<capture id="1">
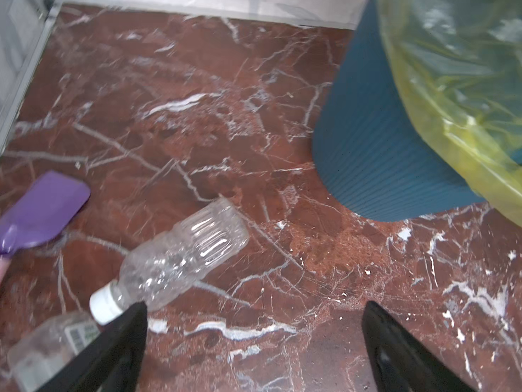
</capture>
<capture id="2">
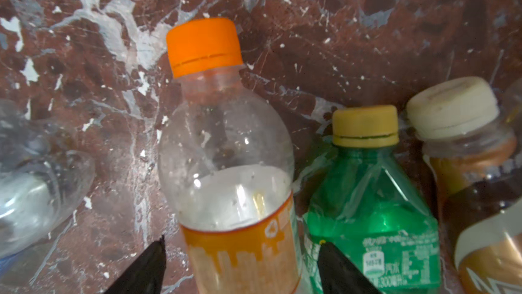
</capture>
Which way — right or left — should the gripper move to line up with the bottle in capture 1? Left.
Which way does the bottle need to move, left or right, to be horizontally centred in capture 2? Left.
